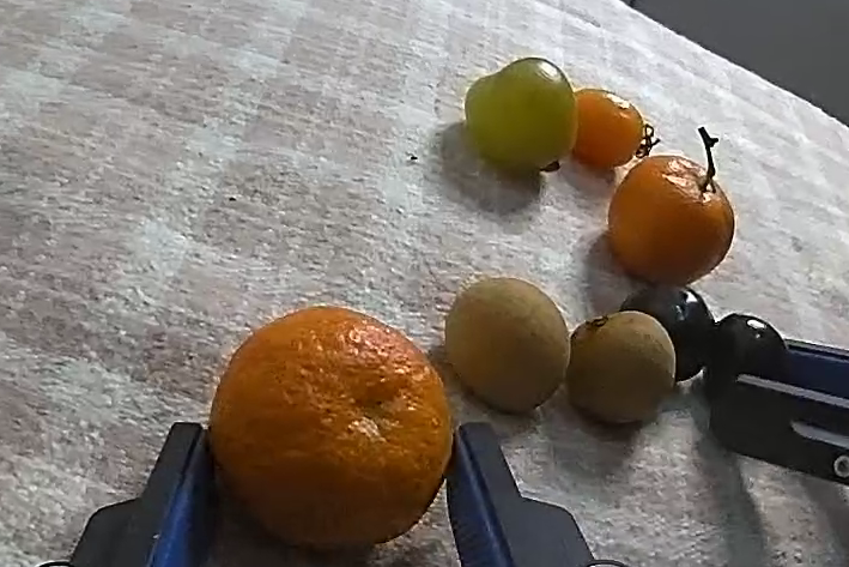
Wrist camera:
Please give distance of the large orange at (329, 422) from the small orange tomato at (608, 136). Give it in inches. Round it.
6

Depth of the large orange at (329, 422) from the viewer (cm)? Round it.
10

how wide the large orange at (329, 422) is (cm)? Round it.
4

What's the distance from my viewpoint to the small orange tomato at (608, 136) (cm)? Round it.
22

